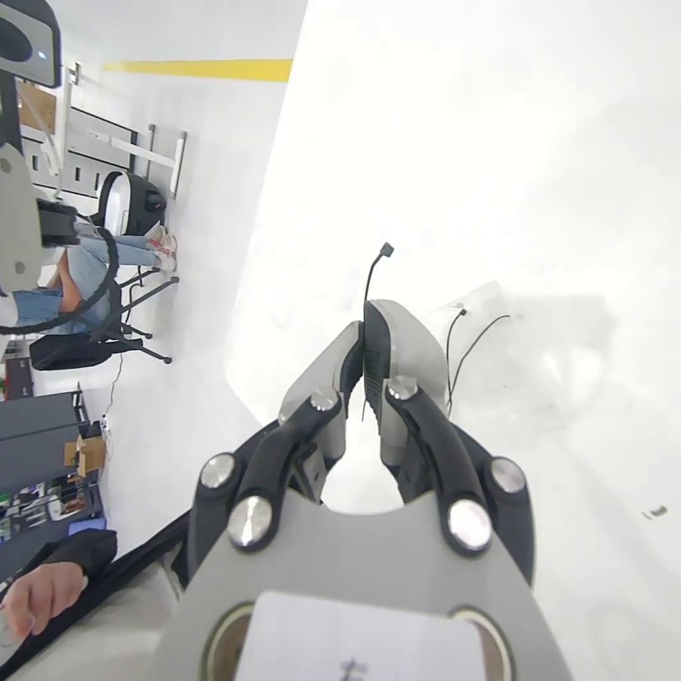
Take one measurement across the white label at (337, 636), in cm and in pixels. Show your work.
Physical size: about 3.7 cm
Opposite edges: (247, 636), (478, 636)
Apparent size = 478 - 247 = 231 px
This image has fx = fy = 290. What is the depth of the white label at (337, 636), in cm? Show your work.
Distance = focal length * physical size / apparent size = 290 * 3.7 / 231 = 4.6 cm
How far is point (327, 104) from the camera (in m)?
0.32
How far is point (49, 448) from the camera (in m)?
3.25
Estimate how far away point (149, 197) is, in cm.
219.2
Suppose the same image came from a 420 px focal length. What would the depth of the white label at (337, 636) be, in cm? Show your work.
Distance = focal length * physical size / apparent size = 420 * 3.7 / 231 = 6.7 cm
